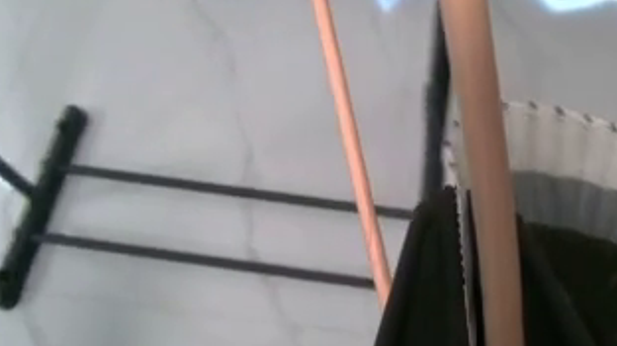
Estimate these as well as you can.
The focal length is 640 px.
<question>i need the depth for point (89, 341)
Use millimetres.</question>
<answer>1169 mm</answer>
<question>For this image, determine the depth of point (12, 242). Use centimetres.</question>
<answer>122.8 cm</answer>
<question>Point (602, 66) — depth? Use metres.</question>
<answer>1.297 m</answer>
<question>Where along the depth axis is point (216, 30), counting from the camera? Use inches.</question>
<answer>56.7 in</answer>
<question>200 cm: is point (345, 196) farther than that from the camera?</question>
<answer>no</answer>
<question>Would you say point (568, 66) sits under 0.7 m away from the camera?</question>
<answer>no</answer>
